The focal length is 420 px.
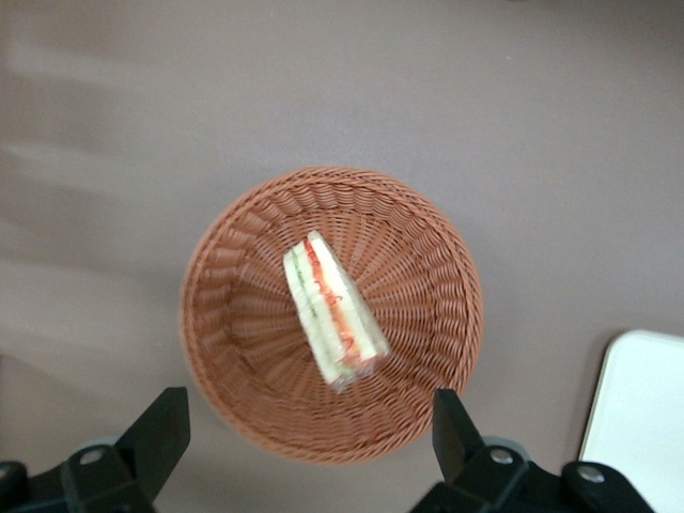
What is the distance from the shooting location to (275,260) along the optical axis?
43.7 centimetres

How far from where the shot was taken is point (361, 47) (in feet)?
1.426

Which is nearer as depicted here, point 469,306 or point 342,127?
point 469,306

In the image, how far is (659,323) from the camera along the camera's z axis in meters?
0.468

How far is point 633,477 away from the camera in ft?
1.573

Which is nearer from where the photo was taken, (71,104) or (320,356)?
(320,356)

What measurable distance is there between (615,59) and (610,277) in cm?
23.6

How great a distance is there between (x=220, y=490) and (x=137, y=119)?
419mm

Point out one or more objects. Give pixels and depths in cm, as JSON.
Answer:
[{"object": "sandwich", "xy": [332, 310], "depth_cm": 35.4}, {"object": "tray", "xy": [641, 418], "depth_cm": 47.4}, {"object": "basket", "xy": [230, 354], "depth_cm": 43.9}]

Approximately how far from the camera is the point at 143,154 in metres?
0.437

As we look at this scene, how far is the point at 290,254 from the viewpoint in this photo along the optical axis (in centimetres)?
41.0

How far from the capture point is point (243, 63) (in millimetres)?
433

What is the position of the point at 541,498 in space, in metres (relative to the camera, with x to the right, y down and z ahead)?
(0.046, 0.056, 0.097)

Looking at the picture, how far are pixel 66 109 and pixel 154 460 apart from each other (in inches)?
17.60

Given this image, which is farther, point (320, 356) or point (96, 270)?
point (96, 270)

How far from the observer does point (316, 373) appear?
447 mm

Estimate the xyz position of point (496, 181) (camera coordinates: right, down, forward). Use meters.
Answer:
(0.165, -0.088, 0.450)

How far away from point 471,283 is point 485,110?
0.191 m
